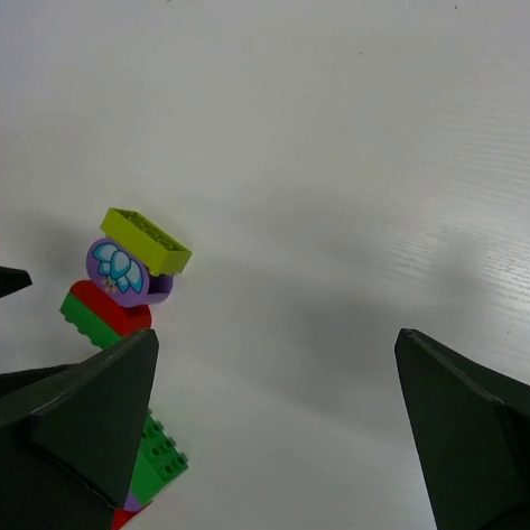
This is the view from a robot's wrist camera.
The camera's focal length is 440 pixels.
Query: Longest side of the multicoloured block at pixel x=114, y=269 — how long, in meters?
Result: approximately 0.068 m
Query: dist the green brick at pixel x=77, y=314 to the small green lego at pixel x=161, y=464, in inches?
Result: approximately 5.2 in
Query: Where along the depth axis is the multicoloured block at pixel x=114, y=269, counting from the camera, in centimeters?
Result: approximately 32.9 cm
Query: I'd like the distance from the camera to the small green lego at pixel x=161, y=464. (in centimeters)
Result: approximately 32.7 cm
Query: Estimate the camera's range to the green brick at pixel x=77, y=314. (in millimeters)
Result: approximately 344 mm
